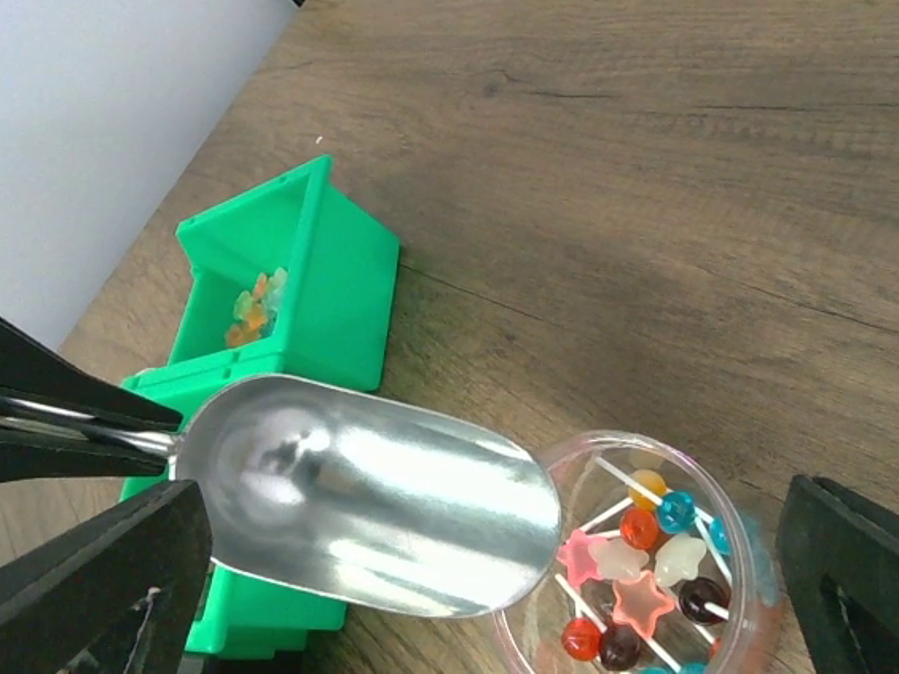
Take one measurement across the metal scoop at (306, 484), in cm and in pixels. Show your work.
Actual size ≈ 14.6 cm
Edges: (56, 420), (555, 549)
Apparent size = sqrt((555 - 56)^2 + (549 - 420)^2) = 515 px
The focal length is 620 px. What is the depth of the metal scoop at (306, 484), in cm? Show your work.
Depth = focal length * actual size / apparent size = 620 * 14.6 / 515 = 17.6 cm
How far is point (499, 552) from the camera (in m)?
0.182
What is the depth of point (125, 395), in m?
0.176
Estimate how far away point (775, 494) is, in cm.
21.9
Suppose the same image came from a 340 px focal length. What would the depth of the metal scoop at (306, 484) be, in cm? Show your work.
Depth = focal length * actual size / apparent size = 340 * 14.6 / 515 = 9.6 cm
